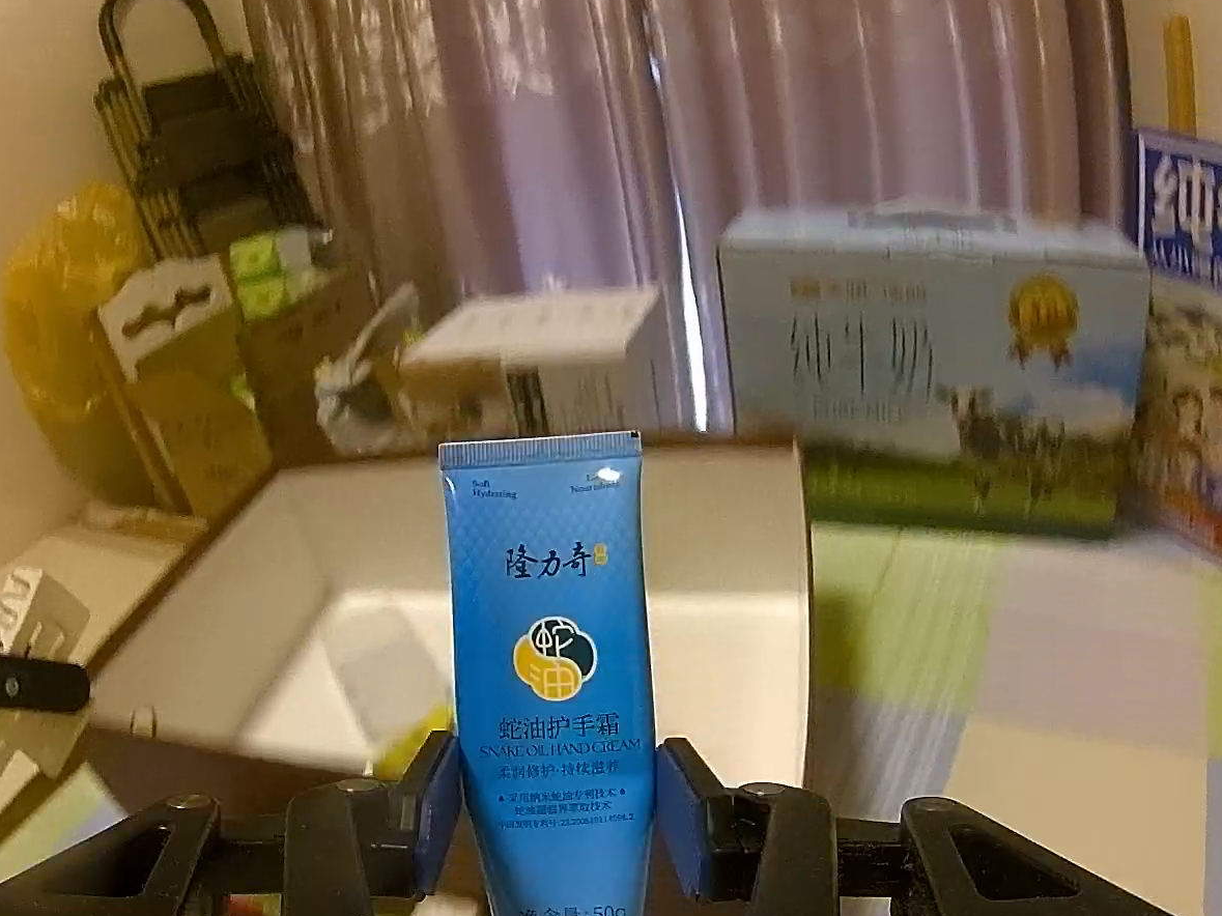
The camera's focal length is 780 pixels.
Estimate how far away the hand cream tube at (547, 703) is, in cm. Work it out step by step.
Actual span ≈ 3.5 cm
Edges: (456, 710), (651, 697)
Span in pixels = √((651 − 456)² + (710 − 697)²) = 195 px
Depth = focal length × actual span ÷ span in pixels = 780 × 3.5 ÷ 195 = 14.0 cm
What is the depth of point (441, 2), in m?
1.30
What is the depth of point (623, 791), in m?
0.13
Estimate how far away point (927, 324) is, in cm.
41.4
